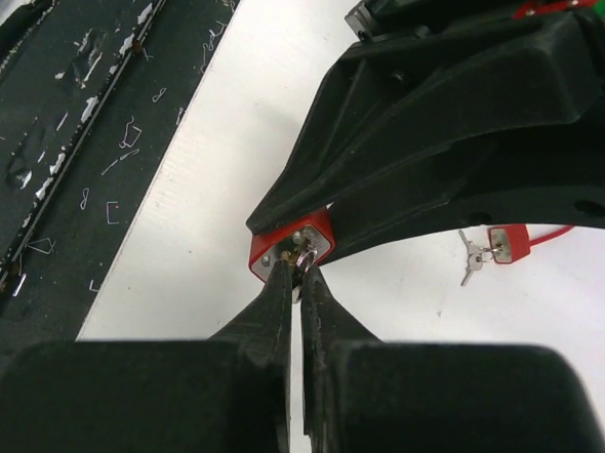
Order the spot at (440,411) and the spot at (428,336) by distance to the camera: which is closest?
the spot at (440,411)
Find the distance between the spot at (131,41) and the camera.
23.2 cm
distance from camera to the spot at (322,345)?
7.4 cm
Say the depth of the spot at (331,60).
30.1 cm
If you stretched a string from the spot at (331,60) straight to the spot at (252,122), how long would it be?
8.7 cm
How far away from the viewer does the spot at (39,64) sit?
20.7 cm
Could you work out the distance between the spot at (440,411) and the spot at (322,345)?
4.4 cm
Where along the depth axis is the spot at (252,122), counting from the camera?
26.4 cm
